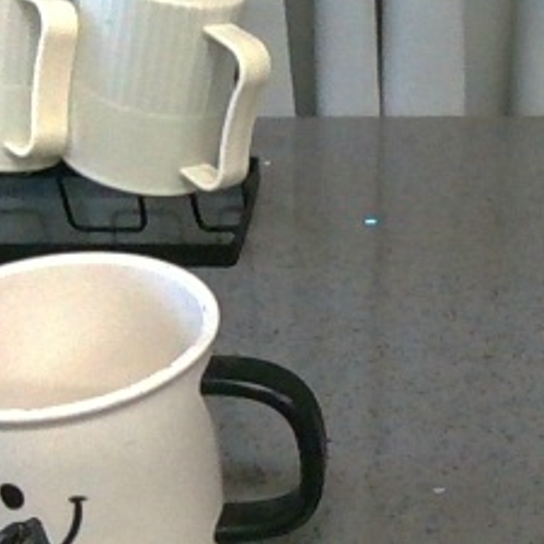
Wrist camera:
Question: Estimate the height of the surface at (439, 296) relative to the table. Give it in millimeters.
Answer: Around 0 mm.

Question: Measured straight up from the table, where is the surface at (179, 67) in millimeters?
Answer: Around 112 mm.

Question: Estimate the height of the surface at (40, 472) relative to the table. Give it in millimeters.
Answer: Around 65 mm.

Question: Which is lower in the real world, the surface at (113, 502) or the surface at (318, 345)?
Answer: The surface at (318, 345).

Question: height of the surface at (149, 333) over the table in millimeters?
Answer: Around 62 mm.

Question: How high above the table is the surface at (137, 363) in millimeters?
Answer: Around 49 mm.

